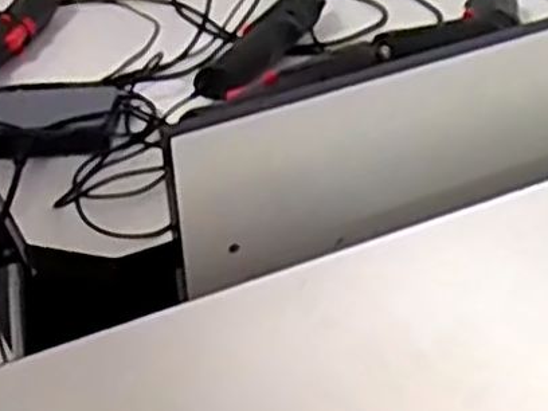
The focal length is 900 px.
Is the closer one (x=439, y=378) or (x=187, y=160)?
(x=439, y=378)

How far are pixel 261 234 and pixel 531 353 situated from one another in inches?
7.87

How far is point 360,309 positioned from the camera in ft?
1.75

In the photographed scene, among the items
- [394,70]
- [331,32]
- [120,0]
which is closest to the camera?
[394,70]

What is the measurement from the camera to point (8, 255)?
2.632 feet

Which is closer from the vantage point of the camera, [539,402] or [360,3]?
[539,402]

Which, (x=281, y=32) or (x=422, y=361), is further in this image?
(x=281, y=32)

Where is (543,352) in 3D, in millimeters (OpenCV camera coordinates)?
(144, 80, 501)

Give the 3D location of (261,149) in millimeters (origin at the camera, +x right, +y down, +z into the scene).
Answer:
(-9, -36, 592)

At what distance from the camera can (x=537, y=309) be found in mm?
527

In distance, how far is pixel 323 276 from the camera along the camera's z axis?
560 millimetres

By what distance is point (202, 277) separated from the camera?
2.013 ft

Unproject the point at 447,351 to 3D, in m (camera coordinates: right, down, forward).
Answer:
(0.095, 0.081, 0.506)

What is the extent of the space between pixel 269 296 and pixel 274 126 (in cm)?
11.6

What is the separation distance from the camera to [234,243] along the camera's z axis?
614 mm

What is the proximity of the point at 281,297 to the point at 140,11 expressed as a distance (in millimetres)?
574

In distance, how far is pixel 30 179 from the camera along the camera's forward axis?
2.223 ft

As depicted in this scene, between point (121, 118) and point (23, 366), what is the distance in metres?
0.30

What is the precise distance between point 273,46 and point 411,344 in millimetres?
393

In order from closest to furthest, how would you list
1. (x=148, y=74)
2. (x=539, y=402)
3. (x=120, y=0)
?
(x=539, y=402) < (x=148, y=74) < (x=120, y=0)

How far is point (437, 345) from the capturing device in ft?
1.67

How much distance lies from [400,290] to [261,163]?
0.411 ft

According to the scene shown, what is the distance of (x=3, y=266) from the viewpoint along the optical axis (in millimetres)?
817
